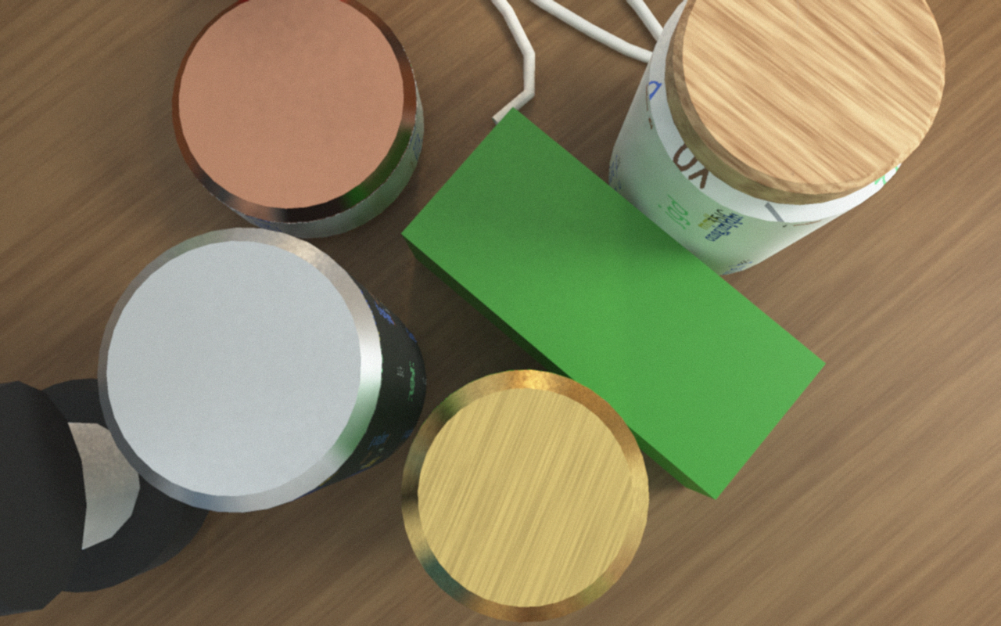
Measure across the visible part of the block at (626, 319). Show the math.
Actual span ≈ 13.0 cm
Opposite edges: (452, 176), (767, 434)
Span in the image = √((767 − 452)² + (434 − 176)²) = 407 px
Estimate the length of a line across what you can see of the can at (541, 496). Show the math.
Actual span ≈ 5.2 cm
Opposite edges: (401, 496), (648, 496)
Span in the image = 648 − 401 = 247 px
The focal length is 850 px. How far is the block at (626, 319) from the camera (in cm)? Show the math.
Distance = focal length × actual span ÷ span in the image = 850 × 13.0 ÷ 407 = 27.1 cm
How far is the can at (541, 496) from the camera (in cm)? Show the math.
Distance = focal length × actual span ÷ span in the image = 850 × 5.2 ÷ 247 = 17.9 cm
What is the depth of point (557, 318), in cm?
27.2
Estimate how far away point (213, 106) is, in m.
0.291
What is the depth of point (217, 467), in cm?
19.1
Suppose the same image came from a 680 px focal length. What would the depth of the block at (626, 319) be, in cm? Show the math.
Distance = focal length × actual span ÷ span in the image = 680 × 13.0 ÷ 407 = 21.7 cm
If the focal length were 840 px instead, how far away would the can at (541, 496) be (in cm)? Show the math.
Distance = focal length × actual span ÷ span in the image = 840 × 5.2 ÷ 247 = 17.7 cm
